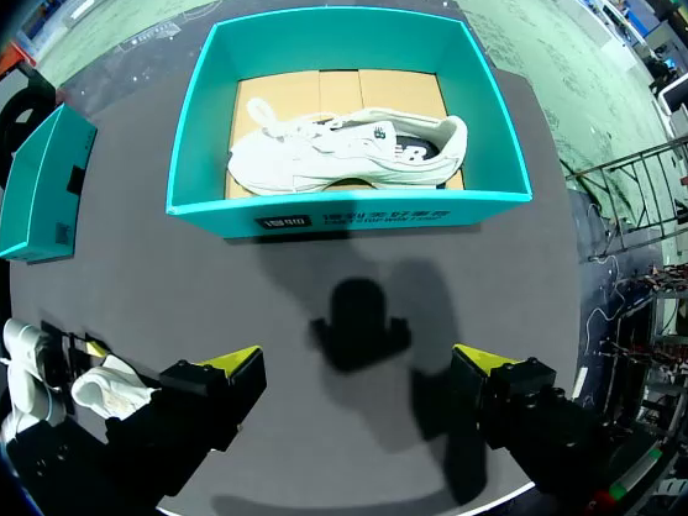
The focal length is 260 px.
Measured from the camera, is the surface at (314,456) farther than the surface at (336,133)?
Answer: Yes.
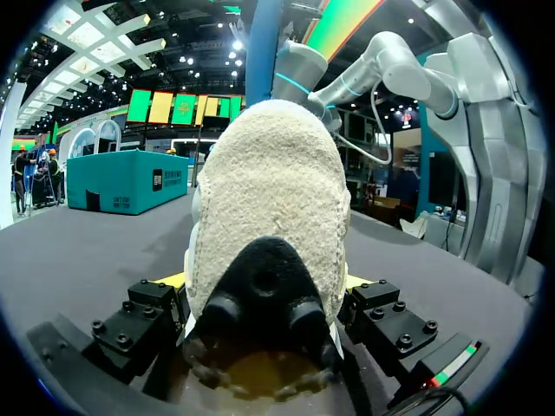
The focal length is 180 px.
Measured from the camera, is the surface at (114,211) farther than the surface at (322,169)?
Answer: Yes.
